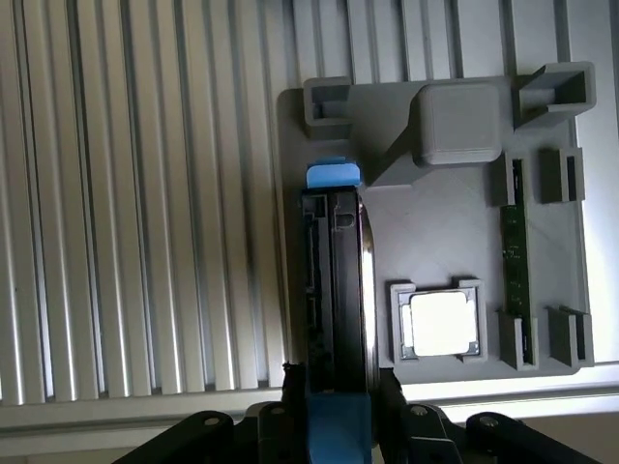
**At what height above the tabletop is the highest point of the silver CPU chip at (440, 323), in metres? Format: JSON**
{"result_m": 0.021}

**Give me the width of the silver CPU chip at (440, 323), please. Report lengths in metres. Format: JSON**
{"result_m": 0.051}

